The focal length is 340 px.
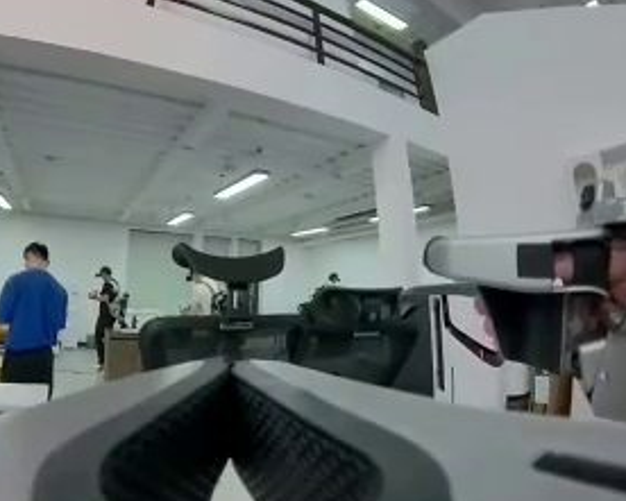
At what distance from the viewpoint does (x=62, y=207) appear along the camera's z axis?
15.698 feet

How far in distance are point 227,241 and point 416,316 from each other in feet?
15.377

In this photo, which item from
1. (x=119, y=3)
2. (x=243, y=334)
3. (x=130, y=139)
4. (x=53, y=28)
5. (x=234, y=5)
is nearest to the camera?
(x=243, y=334)

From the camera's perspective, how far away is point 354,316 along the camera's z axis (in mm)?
1257

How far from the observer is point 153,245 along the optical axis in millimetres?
5604

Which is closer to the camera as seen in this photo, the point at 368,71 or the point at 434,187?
the point at 368,71

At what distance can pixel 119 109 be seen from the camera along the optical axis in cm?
244.6

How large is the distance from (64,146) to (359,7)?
4.824 meters

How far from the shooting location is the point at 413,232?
2945 mm

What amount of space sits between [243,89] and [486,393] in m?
2.414

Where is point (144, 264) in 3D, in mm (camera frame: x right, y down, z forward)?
(-2896, 301, 5470)

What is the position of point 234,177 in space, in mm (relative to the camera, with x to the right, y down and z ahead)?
(-1042, -981, 4470)

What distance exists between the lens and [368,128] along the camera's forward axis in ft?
9.235

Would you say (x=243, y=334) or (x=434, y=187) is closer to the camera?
(x=243, y=334)

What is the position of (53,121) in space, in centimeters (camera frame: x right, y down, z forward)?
(-237.5, -116.9, 242.0)

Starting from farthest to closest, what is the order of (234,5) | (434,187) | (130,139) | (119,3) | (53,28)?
(434,187), (130,139), (234,5), (119,3), (53,28)

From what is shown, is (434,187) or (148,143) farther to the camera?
(434,187)

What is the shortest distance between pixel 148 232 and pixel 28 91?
3880 millimetres

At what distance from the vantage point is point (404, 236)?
2.884 m

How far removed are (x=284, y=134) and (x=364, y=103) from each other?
89.2 centimetres

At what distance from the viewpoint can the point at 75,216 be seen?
508.0 centimetres

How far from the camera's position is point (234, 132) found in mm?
3124

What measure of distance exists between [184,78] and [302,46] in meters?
1.227
